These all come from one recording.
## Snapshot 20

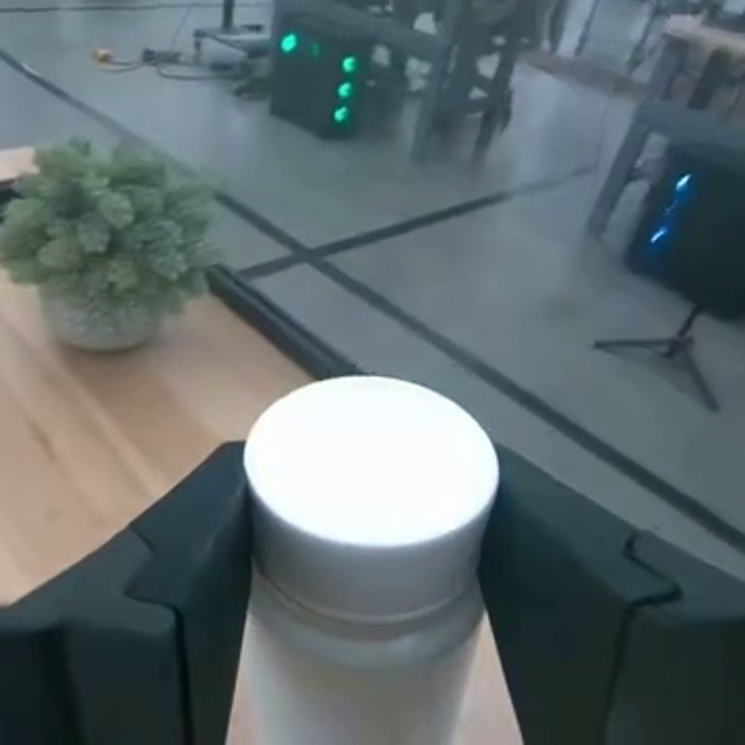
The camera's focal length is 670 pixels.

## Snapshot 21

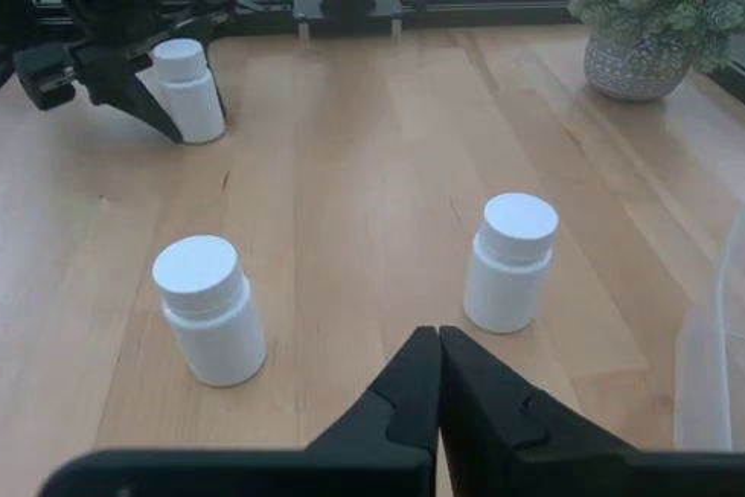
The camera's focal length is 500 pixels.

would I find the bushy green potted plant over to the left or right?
Right
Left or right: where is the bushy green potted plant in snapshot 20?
Left
